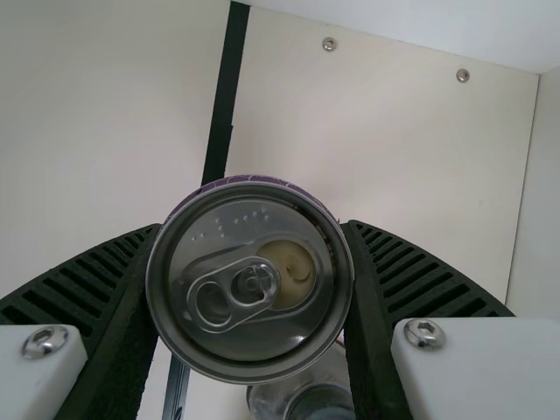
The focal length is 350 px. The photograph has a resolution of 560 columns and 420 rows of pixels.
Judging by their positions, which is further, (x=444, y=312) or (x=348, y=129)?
(x=348, y=129)

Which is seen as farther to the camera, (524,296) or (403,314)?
(524,296)

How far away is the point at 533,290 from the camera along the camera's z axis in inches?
12.76

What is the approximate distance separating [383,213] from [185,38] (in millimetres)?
246

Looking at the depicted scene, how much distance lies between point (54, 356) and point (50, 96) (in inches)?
12.18

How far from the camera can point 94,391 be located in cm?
6.2

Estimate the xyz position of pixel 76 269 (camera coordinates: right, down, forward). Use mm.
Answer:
(-52, 15, 86)

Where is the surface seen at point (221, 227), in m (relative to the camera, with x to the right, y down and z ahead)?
(-0.016, 0.005, 0.095)

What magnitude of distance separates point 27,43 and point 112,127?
0.326ft

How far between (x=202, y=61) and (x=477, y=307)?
0.30 m

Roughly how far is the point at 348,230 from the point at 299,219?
2.5cm

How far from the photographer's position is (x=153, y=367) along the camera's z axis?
0.30m

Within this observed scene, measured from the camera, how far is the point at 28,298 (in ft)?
0.26

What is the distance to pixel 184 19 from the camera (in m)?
0.31

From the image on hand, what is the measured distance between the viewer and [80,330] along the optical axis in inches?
2.93

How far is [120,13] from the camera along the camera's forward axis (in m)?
0.30

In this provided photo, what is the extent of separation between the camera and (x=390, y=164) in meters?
0.33

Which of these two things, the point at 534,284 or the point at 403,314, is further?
the point at 534,284

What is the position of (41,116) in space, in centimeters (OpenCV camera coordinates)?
(-20.7, -8.0, 29.4)

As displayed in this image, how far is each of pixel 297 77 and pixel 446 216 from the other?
0.20 meters

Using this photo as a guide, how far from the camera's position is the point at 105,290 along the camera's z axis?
0.275 ft
